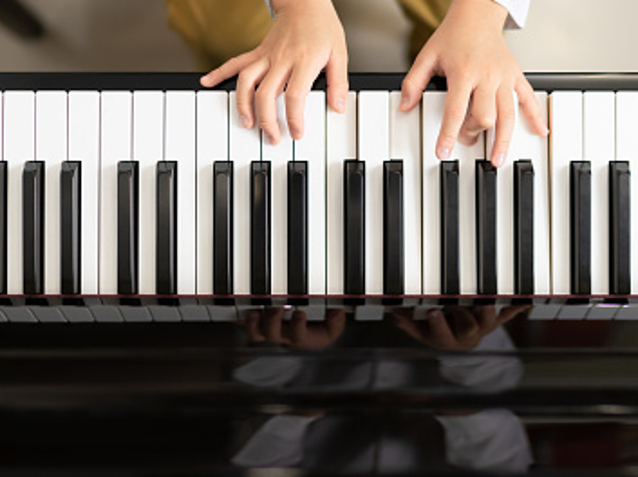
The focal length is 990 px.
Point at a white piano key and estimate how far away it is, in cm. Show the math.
Location: (109, 179)
Edge pixels: (105, 293), (118, 93)
Span in pixels = √((118 − 105)² + (293 − 93)²) = 200 px
True span ≈ 14.6 cm
Distance = focal length × true span / span in pixels = 990 × 14.6 / 200 = 72.3 cm
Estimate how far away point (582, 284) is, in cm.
71.5
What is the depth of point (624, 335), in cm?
61.0
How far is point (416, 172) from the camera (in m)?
0.717
